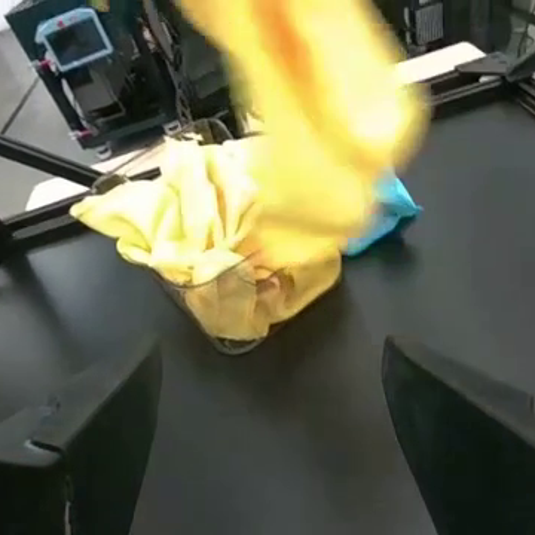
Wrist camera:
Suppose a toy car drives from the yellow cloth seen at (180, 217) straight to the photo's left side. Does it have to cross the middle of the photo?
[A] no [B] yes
A
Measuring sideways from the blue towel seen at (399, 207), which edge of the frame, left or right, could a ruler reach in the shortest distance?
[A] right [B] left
A
